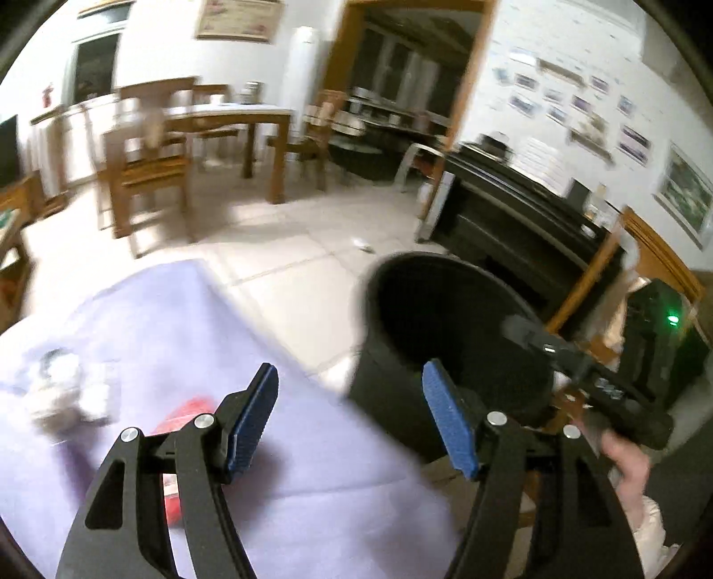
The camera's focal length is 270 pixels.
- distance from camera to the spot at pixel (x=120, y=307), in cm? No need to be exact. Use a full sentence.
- Relative to the camera, the spot at pixel (x=120, y=307) sits at a depth of 20 centimetres.
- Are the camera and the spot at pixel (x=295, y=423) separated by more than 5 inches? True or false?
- true
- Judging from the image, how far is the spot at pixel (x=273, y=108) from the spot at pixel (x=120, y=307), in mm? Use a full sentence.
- The direct distance between the spot at pixel (x=273, y=108) and the spot at pixel (x=120, y=307) works out to 1952 millimetres.
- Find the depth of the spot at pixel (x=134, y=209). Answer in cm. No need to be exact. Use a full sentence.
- From the viewpoint of this photo, the spot at pixel (x=134, y=209) is 157 centimetres away.
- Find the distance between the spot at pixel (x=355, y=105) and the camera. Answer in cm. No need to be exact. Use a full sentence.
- From the lens, the spot at pixel (x=355, y=105) is about 311 centimetres away.
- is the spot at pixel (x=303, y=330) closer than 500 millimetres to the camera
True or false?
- false
